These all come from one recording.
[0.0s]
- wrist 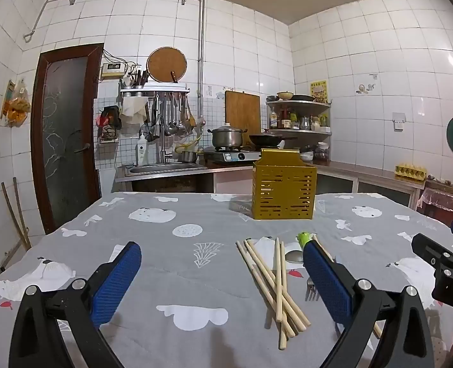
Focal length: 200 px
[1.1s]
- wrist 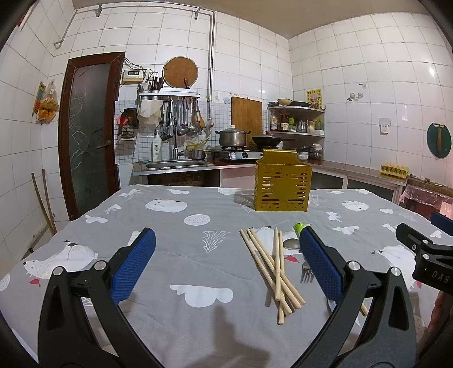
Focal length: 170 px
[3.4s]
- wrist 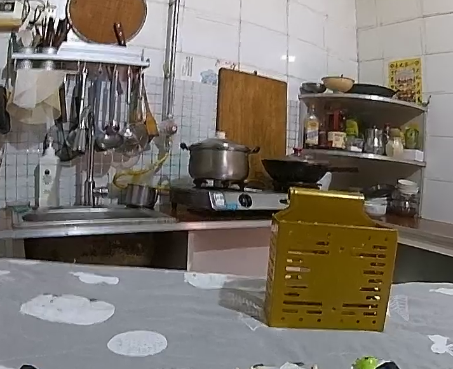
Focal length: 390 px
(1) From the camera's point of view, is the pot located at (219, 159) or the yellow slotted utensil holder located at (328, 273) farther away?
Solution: the pot
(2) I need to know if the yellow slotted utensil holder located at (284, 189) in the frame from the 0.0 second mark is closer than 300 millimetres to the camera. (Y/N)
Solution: N
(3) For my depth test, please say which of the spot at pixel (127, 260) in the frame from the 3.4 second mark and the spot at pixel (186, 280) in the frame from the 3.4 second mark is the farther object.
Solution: the spot at pixel (127, 260) in the frame from the 3.4 second mark
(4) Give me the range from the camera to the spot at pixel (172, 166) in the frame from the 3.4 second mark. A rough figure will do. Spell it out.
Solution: one thousand eight hundred twenty-one millimetres
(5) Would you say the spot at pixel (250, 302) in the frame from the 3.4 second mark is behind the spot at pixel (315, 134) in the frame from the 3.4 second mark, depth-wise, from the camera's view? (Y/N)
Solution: N
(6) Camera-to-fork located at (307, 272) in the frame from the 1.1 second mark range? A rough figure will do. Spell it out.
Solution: two hundred eighteen millimetres
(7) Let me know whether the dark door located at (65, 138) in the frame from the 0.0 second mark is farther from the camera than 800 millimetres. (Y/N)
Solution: Y
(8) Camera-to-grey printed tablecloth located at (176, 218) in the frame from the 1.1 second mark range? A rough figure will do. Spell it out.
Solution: three hundred ninety-nine millimetres
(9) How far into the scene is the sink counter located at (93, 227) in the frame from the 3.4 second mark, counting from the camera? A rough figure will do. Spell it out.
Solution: one thousand eighty millimetres
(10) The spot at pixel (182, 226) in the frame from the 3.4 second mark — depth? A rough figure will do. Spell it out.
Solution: one thousand two hundred thirty-one millimetres
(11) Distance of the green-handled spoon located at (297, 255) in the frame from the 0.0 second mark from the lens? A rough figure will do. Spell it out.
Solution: three hundred one millimetres
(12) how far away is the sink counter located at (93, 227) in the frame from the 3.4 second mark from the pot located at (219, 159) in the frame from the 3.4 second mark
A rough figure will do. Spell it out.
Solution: six hundred thirteen millimetres
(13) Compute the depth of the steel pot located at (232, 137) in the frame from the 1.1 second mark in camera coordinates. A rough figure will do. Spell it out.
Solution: one thousand four hundred ninety-two millimetres
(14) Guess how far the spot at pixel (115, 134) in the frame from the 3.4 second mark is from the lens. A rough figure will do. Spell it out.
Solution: one thousand six hundred seven millimetres
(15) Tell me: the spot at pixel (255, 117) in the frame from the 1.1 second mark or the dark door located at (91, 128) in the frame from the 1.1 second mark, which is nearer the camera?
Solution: the dark door located at (91, 128) in the frame from the 1.1 second mark
